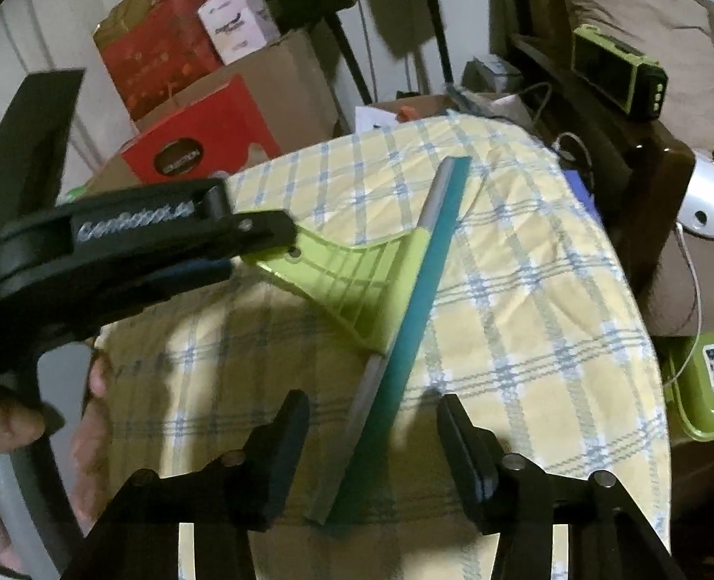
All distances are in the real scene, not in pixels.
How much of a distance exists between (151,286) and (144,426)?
3.90 inches

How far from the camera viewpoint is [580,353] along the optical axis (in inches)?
4.59

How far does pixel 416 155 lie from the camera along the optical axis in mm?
233

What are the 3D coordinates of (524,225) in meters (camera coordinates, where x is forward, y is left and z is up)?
(0.164, -0.095, 0.038)

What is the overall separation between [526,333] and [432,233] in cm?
7.4

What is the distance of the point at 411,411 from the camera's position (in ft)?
0.418

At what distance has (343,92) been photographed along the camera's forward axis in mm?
845

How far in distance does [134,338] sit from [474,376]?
0.815 feet

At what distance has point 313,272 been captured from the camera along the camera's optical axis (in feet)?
0.557

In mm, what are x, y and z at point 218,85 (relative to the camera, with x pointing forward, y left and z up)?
(466, 257, 382)

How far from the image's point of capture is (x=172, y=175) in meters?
0.539

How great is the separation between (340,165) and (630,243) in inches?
13.97

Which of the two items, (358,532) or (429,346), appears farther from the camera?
(429,346)

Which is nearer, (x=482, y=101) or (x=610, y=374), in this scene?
(x=610, y=374)

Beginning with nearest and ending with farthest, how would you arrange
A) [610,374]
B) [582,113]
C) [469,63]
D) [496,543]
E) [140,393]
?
[496,543], [610,374], [140,393], [582,113], [469,63]

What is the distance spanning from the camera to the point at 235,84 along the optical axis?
450 mm

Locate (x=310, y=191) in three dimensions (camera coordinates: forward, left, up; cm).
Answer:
(24.3, 3.7, 7.8)

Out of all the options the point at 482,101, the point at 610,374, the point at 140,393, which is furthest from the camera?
the point at 482,101

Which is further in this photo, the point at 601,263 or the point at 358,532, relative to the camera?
the point at 601,263

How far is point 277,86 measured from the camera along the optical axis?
1.665 ft

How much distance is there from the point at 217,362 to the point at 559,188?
0.794 feet

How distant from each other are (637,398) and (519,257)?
0.311ft

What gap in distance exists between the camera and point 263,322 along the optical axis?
18.0 cm
